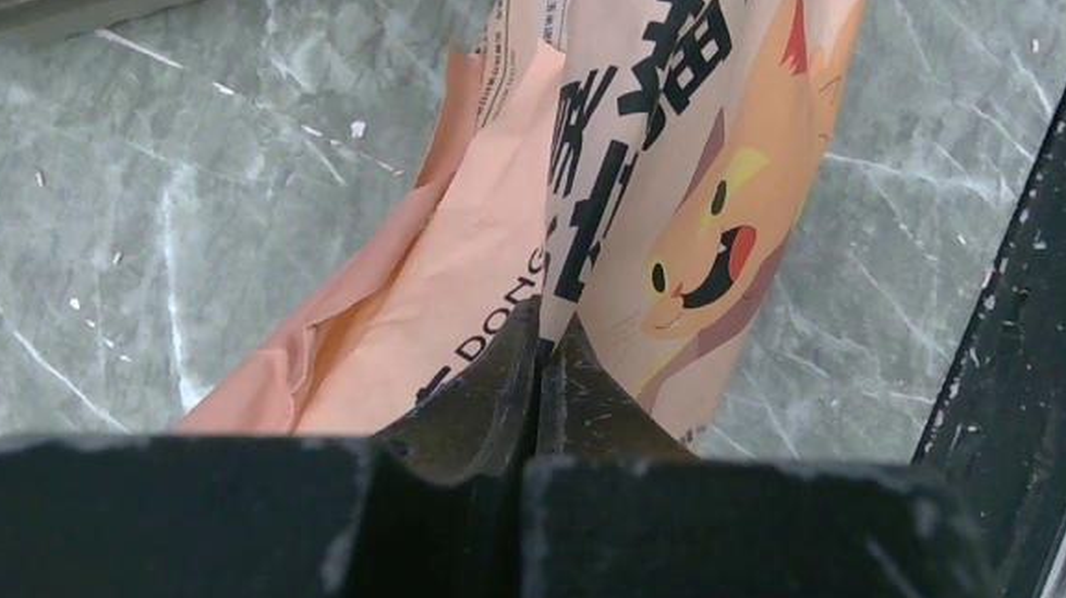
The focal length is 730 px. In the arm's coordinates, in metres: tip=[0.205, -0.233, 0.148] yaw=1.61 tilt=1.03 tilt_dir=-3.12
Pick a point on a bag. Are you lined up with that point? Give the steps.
Bag: at (658, 65)
Where the gripper would land if it went straight down: (556, 331)
Error right in the picture ≈ 0.018 m
Error up in the picture ≈ 0.041 m
Picture right, in the arm's axes = (cos(yaw), sin(yaw)) = (cos(1.61), sin(1.61)) = (-0.039, 0.999)
Picture up, in the arm's axes = (-sin(yaw), cos(yaw)) = (-0.999, -0.039)
Move = error right × picture right + error up × picture up = 0.018 × (-0.039, 0.999) + 0.041 × (-0.999, -0.039) = (-0.042, 0.016) m
Goal = tip + move = (0.205, -0.233) + (-0.042, 0.016) = (0.163, -0.217) m
Distance to move = √((-0.042)² + 0.016²) = 0.045 m
Lined up (within 0.02 m)? 0.045 ≥ 0.02, so no
